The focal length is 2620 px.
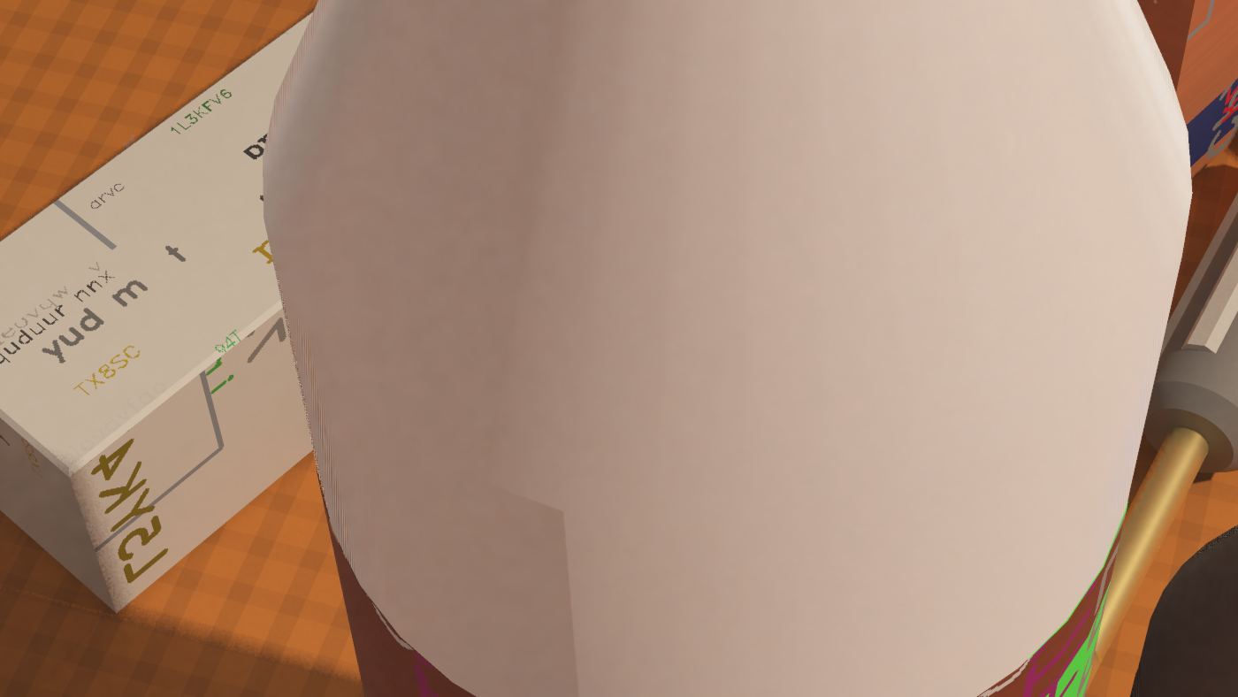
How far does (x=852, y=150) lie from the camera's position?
0.18 metres

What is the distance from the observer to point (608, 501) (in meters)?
0.19

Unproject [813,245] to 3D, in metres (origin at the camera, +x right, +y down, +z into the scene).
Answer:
(0.013, -0.007, 0.181)

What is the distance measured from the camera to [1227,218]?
431 millimetres

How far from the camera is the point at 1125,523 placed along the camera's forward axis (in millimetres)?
397

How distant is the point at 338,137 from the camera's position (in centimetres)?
19.7

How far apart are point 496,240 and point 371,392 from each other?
0.066 feet

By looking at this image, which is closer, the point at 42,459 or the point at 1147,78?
the point at 1147,78

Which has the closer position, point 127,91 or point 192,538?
point 192,538

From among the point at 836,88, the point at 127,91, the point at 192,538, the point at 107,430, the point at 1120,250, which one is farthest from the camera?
the point at 127,91

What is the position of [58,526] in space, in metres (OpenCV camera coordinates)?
(-0.085, 0.027, 0.399)

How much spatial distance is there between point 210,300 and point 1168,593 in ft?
0.53

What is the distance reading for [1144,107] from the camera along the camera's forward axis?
20.1 cm

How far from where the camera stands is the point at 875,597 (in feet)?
0.67

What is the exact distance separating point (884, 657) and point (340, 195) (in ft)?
0.19

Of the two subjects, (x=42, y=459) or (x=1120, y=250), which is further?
(x=42, y=459)

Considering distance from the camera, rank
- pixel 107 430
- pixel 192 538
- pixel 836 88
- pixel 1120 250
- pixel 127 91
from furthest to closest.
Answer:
pixel 127 91 → pixel 192 538 → pixel 107 430 → pixel 1120 250 → pixel 836 88

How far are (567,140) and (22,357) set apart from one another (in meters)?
0.23

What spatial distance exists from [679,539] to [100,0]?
0.32 metres

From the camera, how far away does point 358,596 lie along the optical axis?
236mm

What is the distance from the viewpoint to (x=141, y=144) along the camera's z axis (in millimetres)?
415

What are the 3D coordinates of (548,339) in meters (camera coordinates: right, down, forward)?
(-0.005, -0.001, 0.187)

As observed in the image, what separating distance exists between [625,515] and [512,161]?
0.03m
